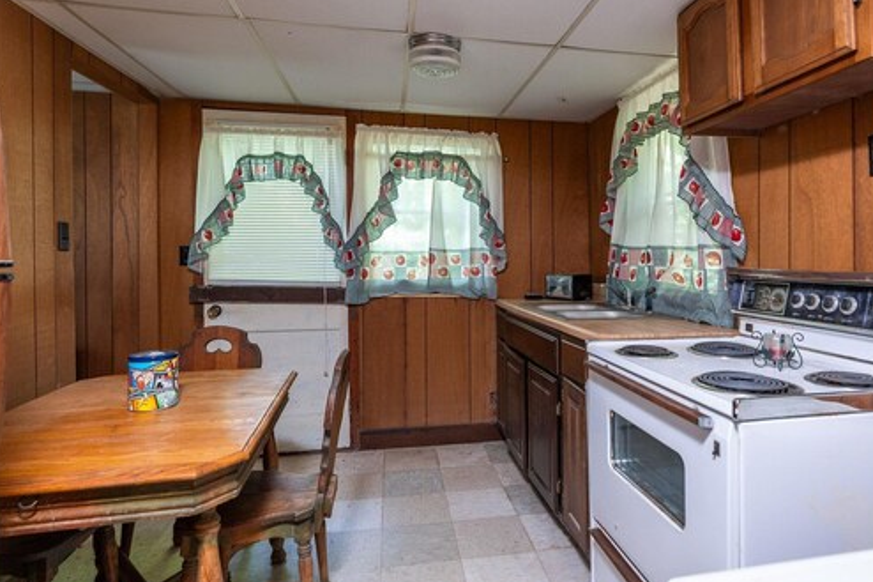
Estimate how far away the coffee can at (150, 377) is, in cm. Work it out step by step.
Edge pixels: (152, 350), (152, 411)
True size ~ 18.5 cm
Size in the image = 411 - 350 = 61 px
Focal length ~ 540 px
Depth = focal length * true size / size in the image = 540 * 18.5 / 61 = 163.8 cm
